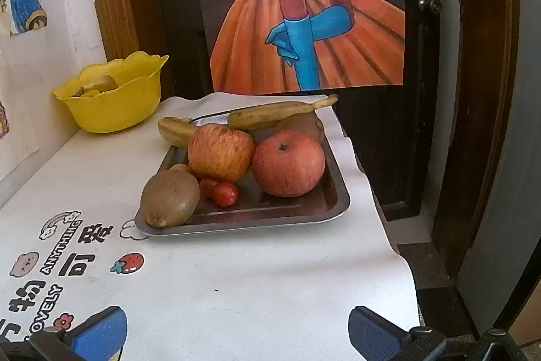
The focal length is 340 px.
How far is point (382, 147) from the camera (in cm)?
107.8
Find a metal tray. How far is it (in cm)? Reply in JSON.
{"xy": [255, 209], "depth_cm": 33.5}
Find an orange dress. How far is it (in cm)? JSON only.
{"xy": [367, 56], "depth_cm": 88.3}
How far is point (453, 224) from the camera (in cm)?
96.6
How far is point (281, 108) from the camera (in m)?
0.400
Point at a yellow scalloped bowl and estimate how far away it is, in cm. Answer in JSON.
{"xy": [114, 109], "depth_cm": 52.6}
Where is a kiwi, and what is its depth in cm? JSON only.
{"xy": [170, 197], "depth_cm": 30.8}
